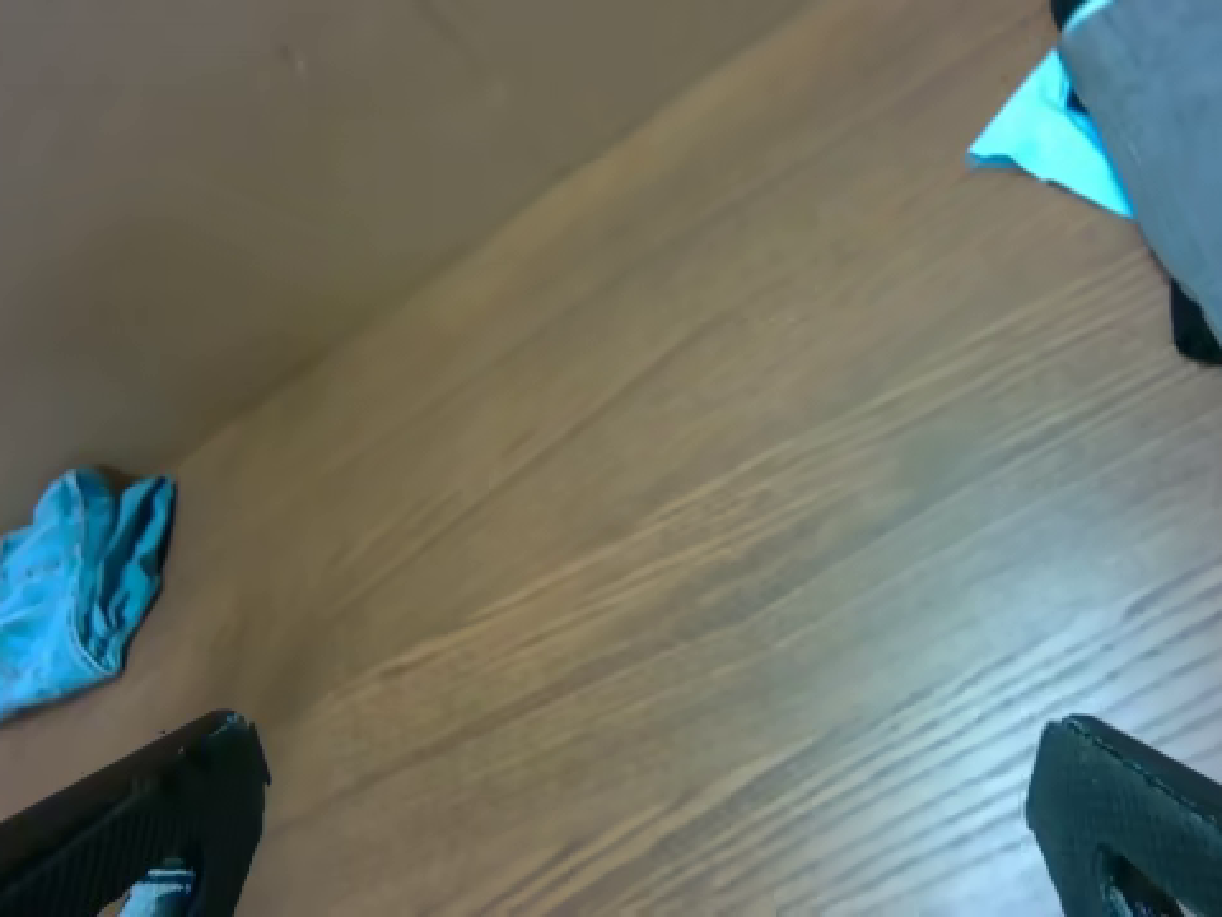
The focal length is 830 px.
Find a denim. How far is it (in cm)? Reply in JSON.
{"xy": [75, 582], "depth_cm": 77.9}
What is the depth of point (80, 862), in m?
0.07
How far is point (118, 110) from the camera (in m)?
0.60
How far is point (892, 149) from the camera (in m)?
0.54
